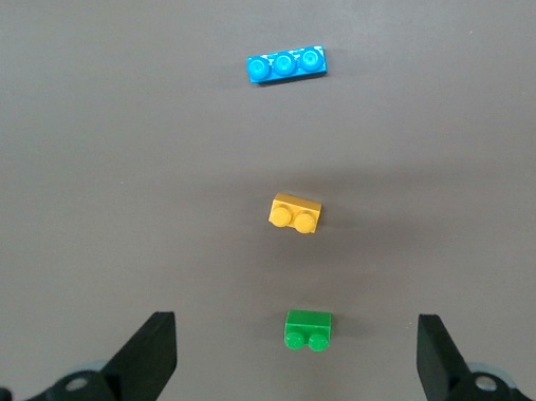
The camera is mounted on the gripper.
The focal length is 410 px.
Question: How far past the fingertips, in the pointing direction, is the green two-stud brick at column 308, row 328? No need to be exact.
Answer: 38cm.

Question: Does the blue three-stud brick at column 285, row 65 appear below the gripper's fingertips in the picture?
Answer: No.

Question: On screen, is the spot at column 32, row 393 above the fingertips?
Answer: No.

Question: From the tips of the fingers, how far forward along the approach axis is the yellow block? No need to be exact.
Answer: 36cm.

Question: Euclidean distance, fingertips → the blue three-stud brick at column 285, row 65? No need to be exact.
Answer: 37cm.

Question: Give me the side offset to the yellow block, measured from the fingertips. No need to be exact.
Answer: 3cm to the left.

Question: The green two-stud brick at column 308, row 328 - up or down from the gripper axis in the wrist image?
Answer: Down.

